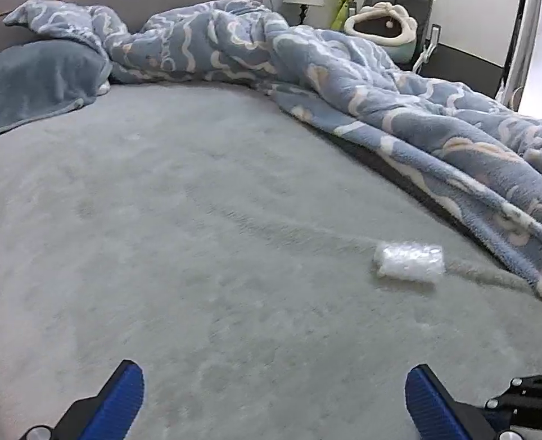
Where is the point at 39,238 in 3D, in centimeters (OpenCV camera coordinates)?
(-23.9, 1.1, 30.0)

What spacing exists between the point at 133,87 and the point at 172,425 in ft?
2.784

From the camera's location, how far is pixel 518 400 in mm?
143

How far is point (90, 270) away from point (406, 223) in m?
0.329

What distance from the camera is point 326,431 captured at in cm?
17.2

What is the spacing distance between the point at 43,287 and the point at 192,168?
0.238m

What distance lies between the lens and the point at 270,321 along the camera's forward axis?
0.241 meters

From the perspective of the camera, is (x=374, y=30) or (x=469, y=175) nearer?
(x=469, y=175)

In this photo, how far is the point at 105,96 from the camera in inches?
29.31

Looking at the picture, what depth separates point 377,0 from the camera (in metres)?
1.770

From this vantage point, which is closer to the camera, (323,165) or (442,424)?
(442,424)

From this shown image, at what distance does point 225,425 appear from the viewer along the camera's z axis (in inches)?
6.79

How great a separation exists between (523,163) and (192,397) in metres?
0.445

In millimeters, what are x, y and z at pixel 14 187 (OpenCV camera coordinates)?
(-349, -58, 377)

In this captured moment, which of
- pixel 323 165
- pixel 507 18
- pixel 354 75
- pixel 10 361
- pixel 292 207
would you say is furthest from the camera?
pixel 507 18

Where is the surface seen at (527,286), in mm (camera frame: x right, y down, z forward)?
(275, 61, 290)

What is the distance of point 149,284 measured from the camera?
0.260m

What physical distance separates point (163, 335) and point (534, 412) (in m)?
0.244

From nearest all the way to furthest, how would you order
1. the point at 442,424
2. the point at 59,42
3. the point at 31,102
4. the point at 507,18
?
the point at 442,424
the point at 31,102
the point at 59,42
the point at 507,18

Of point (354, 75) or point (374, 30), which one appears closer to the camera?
point (354, 75)

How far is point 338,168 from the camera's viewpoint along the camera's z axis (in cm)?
46.9

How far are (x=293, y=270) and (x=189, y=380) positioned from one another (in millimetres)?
130

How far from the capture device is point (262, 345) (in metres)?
0.223
